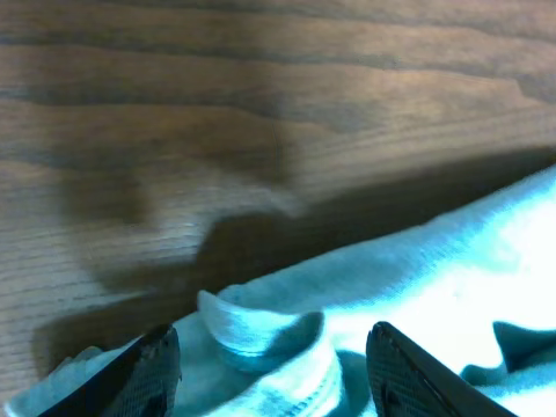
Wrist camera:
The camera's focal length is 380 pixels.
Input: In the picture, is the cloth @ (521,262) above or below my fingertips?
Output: The cloth @ (521,262) appears above the fingertips in the picture.
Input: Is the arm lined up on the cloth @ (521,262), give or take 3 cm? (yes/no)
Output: No
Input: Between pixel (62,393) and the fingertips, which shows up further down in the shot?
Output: Pixel (62,393) is further down in the shot.
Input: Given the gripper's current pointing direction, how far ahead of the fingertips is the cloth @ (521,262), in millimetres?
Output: Counting only the direction the gripper points, the cloth @ (521,262) is ahead of the jaw tips by 36 mm.
